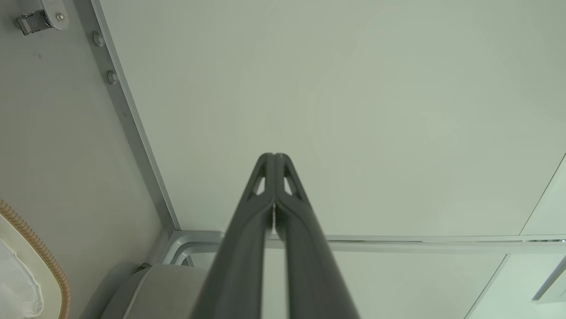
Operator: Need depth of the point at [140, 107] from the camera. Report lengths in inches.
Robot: I'd estimate 26.3 inches.
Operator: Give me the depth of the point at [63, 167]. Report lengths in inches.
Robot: I'd estimate 21.0 inches.
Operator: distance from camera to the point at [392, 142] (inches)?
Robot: Looks like 26.4 inches.
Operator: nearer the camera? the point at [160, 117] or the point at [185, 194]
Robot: Looks like the point at [160, 117].
